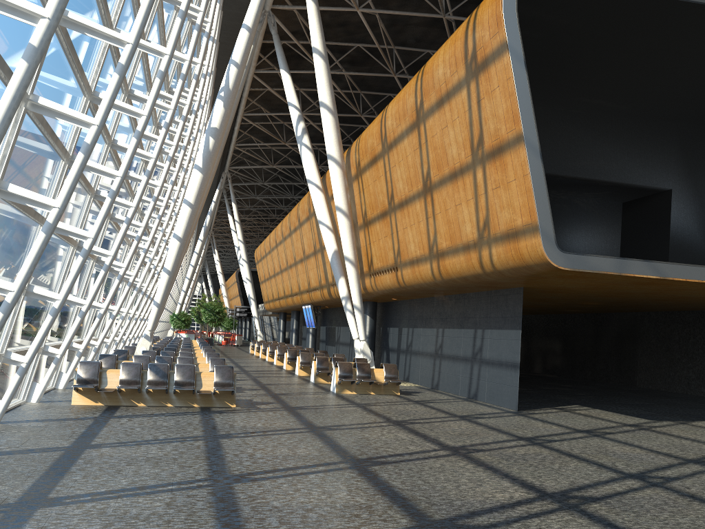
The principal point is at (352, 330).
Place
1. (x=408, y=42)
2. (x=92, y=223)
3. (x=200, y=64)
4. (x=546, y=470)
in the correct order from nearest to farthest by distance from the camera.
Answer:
(x=546, y=470), (x=92, y=223), (x=200, y=64), (x=408, y=42)

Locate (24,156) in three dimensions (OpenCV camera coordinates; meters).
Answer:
(-4.32, -2.29, 7.99)

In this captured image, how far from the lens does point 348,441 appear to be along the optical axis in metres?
9.64

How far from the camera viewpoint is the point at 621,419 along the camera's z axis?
14123mm

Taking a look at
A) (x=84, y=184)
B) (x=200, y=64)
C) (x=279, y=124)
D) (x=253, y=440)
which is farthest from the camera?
(x=279, y=124)

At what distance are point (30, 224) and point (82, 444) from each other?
3.46 m

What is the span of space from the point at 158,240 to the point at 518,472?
52.6ft

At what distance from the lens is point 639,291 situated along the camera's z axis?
1446 cm

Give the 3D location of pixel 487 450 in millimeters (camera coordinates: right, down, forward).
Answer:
(2094, 1863, 9396)

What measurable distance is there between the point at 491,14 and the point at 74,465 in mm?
9997

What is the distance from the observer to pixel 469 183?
12876mm

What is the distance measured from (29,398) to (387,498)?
9.02m

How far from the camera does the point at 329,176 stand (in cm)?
2336

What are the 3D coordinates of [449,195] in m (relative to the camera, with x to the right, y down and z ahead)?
(2.22, -3.08, 13.84)

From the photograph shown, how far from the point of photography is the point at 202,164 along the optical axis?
62.6 feet

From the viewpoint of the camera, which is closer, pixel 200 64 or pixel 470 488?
pixel 470 488

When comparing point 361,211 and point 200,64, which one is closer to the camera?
point 200,64

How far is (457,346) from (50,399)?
11012mm

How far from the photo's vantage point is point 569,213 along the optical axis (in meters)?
20.2

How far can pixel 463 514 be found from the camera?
5.94 meters

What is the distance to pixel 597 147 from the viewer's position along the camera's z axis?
58.8ft

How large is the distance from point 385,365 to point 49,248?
9.62m

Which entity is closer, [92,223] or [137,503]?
[137,503]
